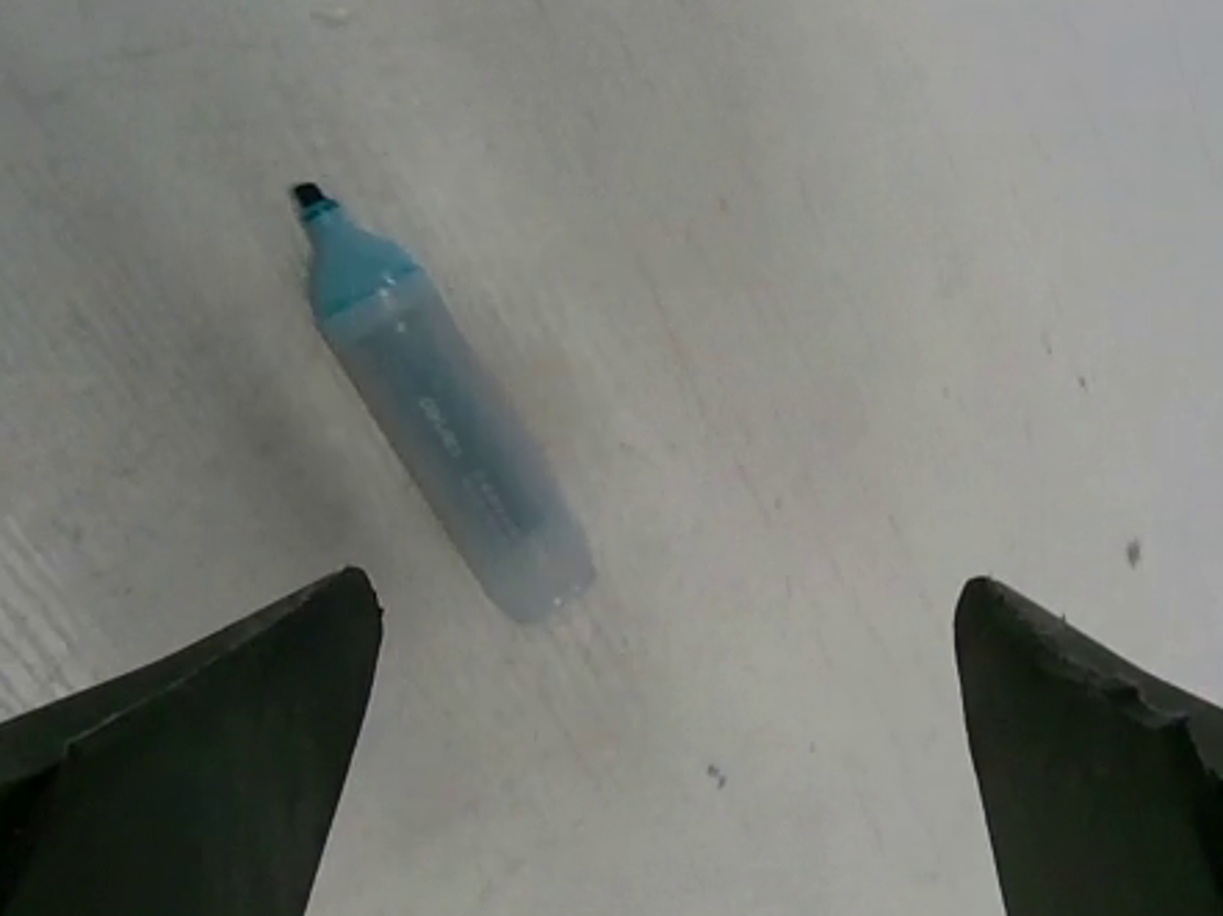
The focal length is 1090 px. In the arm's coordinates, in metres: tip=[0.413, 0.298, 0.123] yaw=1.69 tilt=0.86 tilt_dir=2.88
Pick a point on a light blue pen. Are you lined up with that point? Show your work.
Light blue pen: at (446, 422)
Where the gripper would land if lowered straight down: (510, 516)
Error right in the picture ≈ -0.014 m
Error up in the picture ≈ 0.021 m
Picture right, in the arm's axes = (cos(yaw), sin(yaw)) = (cos(1.69), sin(1.69)) = (-0.119, 0.993)
Picture up, in the arm's axes = (-sin(yaw), cos(yaw)) = (-0.993, -0.119)
Move = error right × picture right + error up × picture up = -0.014 × (-0.119, 0.993) + 0.021 × (-0.993, -0.119) = (-0.019, -0.016) m
Target = tip + move = (0.413, 0.298) + (-0.019, -0.016) = (0.394, 0.282) m
Distance to move = √((-0.019)² + (-0.016)²) = 0.025 m
Lined up (within 0.02 m)? 0.025 ≥ 0.02, so no
